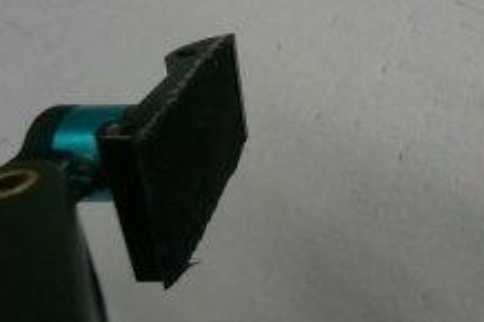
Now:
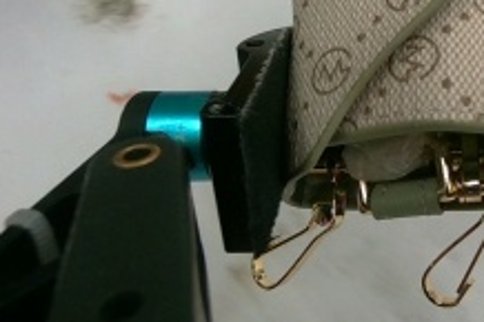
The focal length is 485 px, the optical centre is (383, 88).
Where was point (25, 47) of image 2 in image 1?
out of view
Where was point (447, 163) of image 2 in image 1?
out of view
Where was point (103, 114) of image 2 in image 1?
out of view
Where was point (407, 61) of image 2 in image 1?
out of view
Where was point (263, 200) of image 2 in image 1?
on the gripper
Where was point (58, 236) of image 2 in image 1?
on the gripper
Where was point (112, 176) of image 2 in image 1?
on the gripper
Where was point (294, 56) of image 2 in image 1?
on the gripper
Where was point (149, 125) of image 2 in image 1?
on the gripper
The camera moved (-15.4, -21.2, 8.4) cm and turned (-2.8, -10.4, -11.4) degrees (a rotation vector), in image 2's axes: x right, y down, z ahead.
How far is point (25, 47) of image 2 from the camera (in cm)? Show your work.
In image 1: out of view, so can't triangulate
Depth by eye ≈ 21.8 cm
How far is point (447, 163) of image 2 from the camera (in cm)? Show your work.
In image 1: out of view, so can't triangulate
Depth by eye ≈ 9.2 cm
